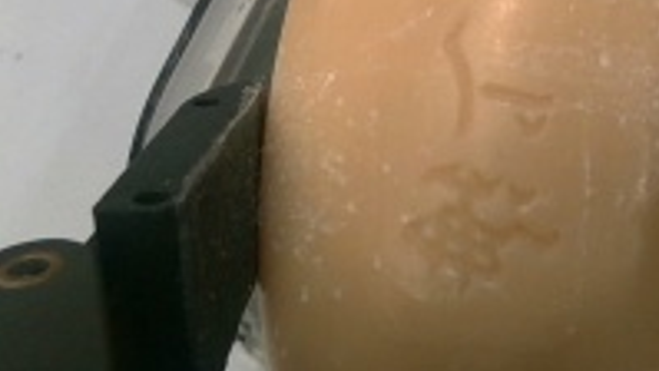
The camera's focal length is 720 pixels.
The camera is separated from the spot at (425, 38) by 8.2 cm.
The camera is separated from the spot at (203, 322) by 8.2 cm.
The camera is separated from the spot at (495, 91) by 7.8 cm.
